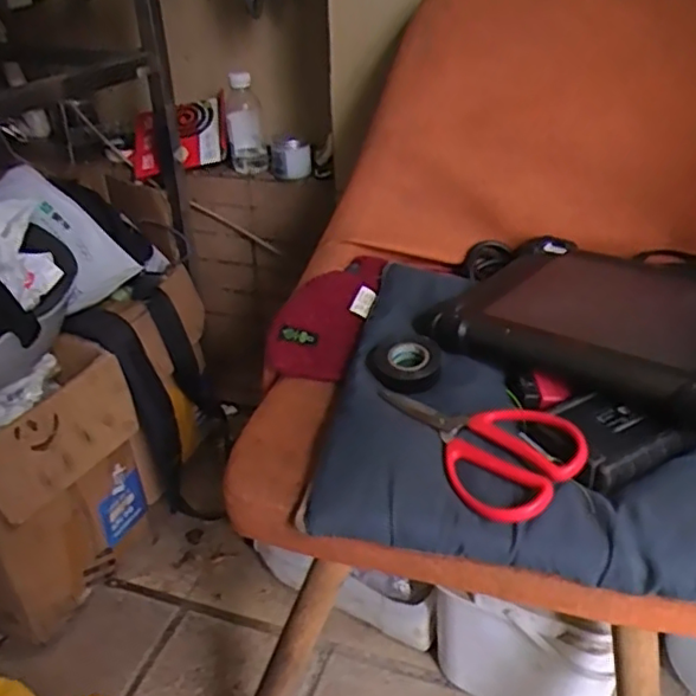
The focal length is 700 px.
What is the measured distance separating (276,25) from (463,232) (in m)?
0.510

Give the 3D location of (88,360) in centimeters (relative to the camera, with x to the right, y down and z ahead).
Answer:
(-35.1, 1.7, 94.6)

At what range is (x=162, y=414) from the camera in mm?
1057

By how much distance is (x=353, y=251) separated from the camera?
0.788 m

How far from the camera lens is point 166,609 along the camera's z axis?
3.244ft

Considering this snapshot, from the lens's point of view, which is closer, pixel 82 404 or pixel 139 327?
pixel 82 404

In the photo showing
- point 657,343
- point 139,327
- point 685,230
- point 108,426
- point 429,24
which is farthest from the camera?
point 139,327

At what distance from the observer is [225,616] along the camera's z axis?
3.170 feet

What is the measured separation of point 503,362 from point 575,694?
388 millimetres

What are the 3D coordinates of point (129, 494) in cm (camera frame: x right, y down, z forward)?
(-32.3, 21.6, 103.7)

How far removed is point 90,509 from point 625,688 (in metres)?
0.700

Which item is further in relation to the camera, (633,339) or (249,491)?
(633,339)

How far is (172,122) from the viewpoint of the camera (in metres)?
1.138

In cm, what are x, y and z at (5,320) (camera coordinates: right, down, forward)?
(-36.2, -2.9, 74.2)

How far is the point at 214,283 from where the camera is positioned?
1.230m

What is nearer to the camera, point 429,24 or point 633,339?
point 633,339

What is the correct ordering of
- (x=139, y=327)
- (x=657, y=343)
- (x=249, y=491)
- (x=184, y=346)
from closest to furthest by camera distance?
(x=249, y=491) < (x=657, y=343) < (x=139, y=327) < (x=184, y=346)

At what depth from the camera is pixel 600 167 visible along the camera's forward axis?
782 mm

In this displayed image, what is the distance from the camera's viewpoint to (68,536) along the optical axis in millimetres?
927

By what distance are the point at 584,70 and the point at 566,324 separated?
314mm

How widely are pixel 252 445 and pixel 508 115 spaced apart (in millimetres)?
473

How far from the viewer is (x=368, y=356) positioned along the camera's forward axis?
0.677 metres

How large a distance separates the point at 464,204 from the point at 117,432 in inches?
21.04
